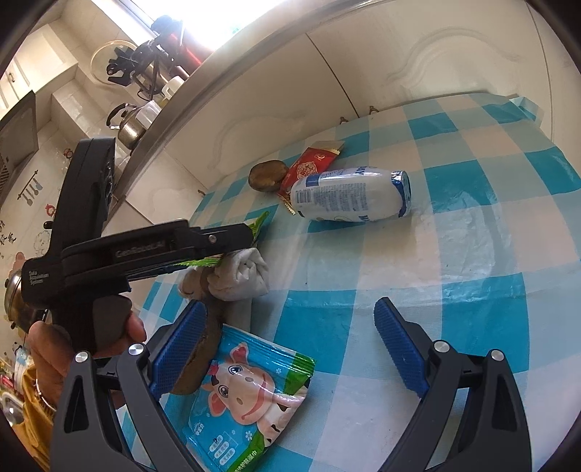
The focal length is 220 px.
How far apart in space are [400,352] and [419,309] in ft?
0.132

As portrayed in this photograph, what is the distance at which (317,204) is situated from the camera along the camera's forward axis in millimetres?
169

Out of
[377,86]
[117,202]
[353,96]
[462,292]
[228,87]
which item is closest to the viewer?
[462,292]

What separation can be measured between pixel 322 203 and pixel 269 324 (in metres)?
0.100

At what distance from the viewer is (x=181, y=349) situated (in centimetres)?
8.1

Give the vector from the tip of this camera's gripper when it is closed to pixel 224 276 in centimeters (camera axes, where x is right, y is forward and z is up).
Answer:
(-4.7, 1.7, 1.2)

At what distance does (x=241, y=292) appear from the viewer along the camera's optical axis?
0.150 meters

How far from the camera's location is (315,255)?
0.593 feet

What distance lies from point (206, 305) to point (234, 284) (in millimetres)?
34

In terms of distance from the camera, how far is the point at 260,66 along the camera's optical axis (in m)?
0.266

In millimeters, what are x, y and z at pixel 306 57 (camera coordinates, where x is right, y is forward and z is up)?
(20, 244, 264)

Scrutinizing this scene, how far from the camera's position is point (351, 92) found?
0.276 metres

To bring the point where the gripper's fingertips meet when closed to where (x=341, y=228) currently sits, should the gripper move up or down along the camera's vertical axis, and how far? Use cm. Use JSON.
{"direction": "up", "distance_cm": 4.7}

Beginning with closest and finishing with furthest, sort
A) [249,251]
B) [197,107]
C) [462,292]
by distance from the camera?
[462,292], [249,251], [197,107]

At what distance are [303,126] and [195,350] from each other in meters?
0.355

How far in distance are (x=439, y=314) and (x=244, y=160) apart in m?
0.432

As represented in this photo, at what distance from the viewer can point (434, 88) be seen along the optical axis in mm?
223

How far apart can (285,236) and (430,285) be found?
14.2 cm

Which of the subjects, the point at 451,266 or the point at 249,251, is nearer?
the point at 451,266

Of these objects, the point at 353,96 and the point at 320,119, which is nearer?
the point at 353,96

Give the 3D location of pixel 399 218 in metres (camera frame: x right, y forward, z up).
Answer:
(0.081, 0.155, 0.017)

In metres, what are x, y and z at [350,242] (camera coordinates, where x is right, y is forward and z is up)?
(0.045, 0.169, -0.002)

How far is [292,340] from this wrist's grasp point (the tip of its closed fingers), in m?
0.035

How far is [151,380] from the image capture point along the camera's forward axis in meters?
0.055

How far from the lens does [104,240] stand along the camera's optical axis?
8.4cm

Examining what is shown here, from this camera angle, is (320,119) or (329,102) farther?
(320,119)

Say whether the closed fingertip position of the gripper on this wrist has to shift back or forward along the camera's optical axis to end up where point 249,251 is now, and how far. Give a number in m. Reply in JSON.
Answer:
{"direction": "forward", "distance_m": 0.027}
